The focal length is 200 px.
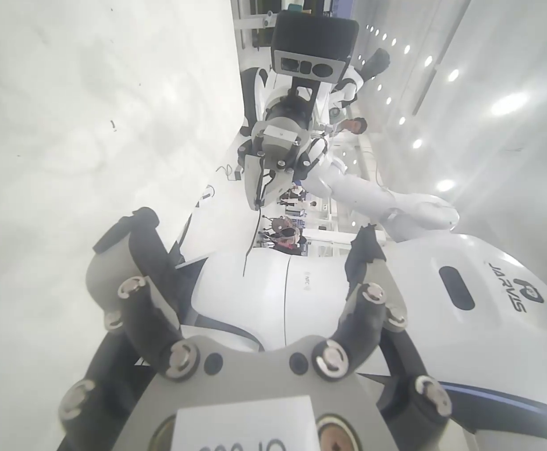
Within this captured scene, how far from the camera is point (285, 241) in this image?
14.201 ft

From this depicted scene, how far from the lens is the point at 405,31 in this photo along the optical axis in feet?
15.546

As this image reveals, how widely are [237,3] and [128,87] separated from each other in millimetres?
2647

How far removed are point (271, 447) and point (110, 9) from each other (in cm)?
38.2

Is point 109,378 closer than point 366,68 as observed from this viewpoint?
Yes

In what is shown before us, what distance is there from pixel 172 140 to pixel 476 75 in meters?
5.710

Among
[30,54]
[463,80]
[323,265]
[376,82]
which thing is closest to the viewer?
[30,54]

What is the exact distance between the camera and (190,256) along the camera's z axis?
1.723 metres

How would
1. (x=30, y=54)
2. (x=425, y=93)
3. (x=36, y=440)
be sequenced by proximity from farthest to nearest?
(x=425, y=93) → (x=36, y=440) → (x=30, y=54)

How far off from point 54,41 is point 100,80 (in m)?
0.042

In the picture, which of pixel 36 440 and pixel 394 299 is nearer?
pixel 394 299

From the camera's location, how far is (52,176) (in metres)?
0.174

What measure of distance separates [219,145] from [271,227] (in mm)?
4082

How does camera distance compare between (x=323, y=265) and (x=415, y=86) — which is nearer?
(x=323, y=265)

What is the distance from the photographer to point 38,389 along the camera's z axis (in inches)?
7.23

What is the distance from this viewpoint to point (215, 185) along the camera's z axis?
2040 millimetres

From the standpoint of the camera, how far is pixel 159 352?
6.1cm

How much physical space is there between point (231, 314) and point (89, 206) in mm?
291

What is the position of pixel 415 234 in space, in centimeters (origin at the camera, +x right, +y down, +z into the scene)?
(32.1, 2.0, 47.5)

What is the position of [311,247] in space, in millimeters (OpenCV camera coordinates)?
(929, 552, 4989)

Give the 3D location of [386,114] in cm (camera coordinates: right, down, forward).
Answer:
(317.3, -313.8, 577.2)

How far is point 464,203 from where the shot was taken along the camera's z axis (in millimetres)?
4160

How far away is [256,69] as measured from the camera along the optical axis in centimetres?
203.7
